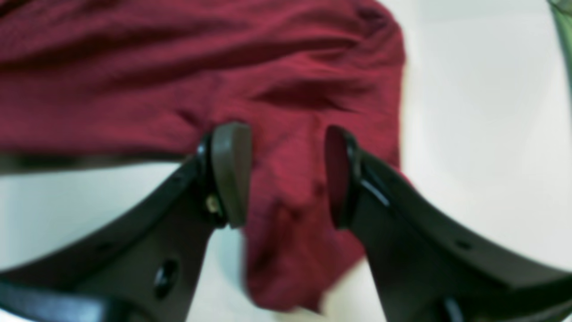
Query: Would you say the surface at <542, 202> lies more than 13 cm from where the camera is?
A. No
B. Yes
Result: B
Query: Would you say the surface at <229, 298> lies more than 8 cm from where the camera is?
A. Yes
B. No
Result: A
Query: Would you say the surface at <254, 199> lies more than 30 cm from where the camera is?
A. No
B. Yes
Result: A
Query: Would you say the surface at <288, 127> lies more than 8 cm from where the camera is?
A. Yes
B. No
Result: A
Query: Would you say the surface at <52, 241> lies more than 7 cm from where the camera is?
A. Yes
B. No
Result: A
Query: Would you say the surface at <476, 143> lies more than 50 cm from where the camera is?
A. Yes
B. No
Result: B
